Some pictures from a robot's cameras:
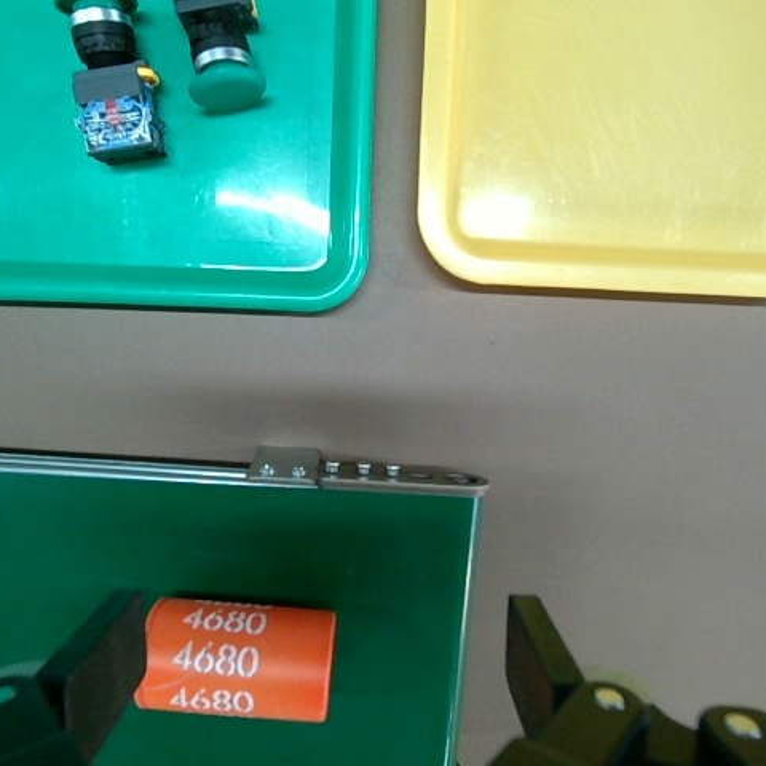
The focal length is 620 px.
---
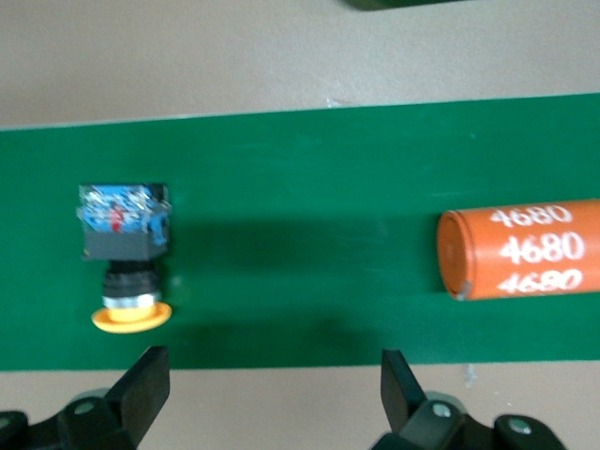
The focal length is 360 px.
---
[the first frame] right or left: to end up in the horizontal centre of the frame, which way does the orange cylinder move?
Right
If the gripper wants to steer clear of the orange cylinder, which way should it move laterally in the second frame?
Left
